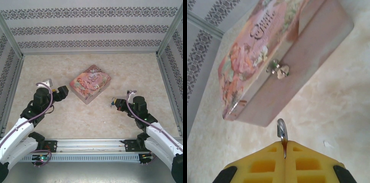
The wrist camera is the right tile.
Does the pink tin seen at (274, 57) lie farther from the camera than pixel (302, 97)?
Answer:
Nope.
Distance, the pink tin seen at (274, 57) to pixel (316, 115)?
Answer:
0.101 metres.
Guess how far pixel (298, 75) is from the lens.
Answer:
0.236 metres.
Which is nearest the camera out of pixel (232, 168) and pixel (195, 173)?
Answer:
Pixel (232, 168).
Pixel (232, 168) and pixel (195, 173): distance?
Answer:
0.522 metres.
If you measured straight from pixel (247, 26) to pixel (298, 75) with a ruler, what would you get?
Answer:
0.159 metres.
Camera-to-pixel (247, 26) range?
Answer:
0.308 metres.
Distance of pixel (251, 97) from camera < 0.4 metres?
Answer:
Yep.
